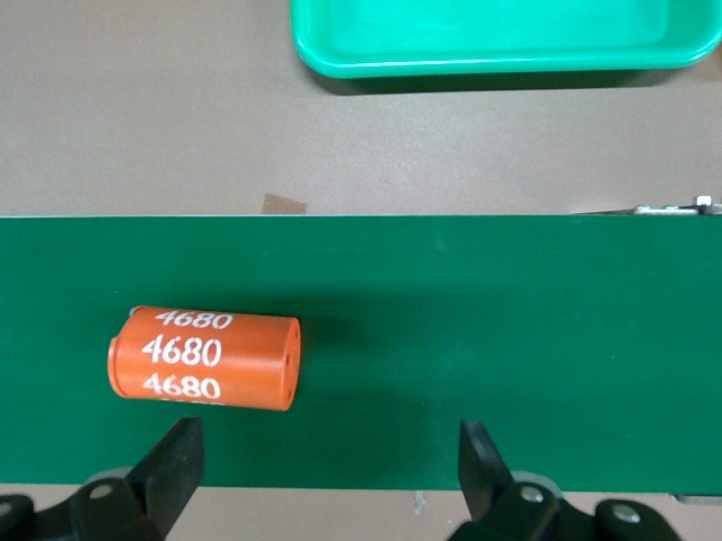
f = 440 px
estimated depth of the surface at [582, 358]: 226 mm
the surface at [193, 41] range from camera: 281 mm
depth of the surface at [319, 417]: 233 mm
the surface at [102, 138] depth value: 290 mm
